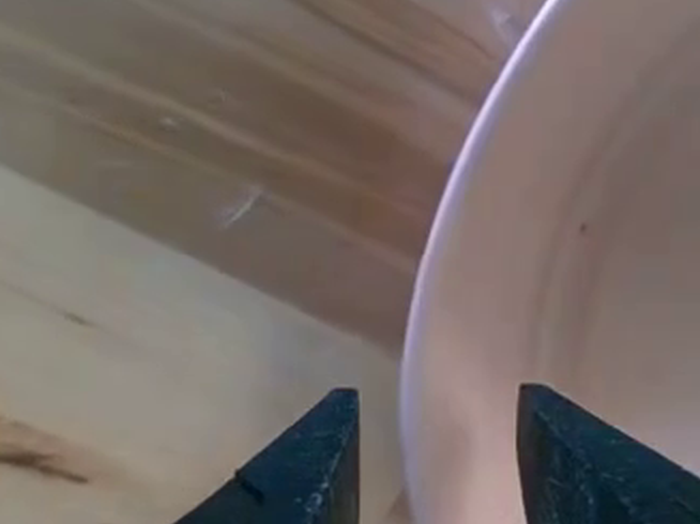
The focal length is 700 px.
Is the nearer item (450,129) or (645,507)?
(645,507)

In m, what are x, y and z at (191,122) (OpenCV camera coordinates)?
(-0.025, -0.022, 0.113)

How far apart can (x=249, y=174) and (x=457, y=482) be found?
6.3cm

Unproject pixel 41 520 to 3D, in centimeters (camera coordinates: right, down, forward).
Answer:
(-6.1, 5.1, 13.7)

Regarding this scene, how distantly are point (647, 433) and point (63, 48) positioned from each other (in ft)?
0.40

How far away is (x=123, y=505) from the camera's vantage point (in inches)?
5.37

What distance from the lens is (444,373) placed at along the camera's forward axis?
11.4 cm

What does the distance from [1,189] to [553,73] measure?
0.09m

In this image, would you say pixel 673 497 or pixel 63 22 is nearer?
pixel 673 497

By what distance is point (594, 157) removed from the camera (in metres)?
0.11

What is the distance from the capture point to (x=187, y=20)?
0.355 feet

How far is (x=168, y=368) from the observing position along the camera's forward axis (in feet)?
0.42

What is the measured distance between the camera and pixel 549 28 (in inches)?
3.99

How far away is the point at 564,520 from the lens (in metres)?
0.08

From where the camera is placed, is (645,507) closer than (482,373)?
Yes

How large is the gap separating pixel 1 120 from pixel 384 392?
7.9 centimetres

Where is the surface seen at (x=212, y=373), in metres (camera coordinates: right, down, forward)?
(-0.025, 0.021, 0.128)

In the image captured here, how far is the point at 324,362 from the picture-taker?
12.8cm

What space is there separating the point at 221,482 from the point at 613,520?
0.283ft

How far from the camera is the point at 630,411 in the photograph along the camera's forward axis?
127 millimetres
